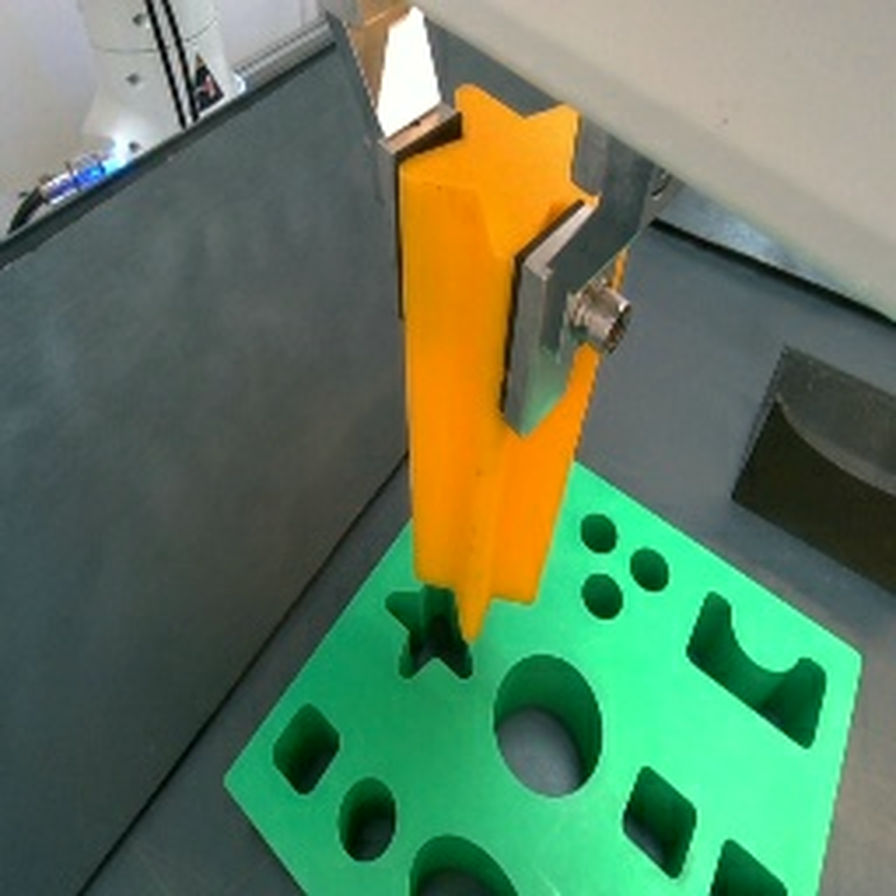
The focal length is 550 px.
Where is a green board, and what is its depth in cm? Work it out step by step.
Pixel: (705, 719)
Edges: (295, 680), (855, 680)
Span in the image = 855 - 295 = 560 px
Real span: about 28.3 cm
Depth = focal length * real span / span in the image = 550 * 28.3 / 560 = 27.8 cm
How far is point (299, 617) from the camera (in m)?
0.35
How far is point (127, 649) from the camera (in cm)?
29.3
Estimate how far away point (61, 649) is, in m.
0.28
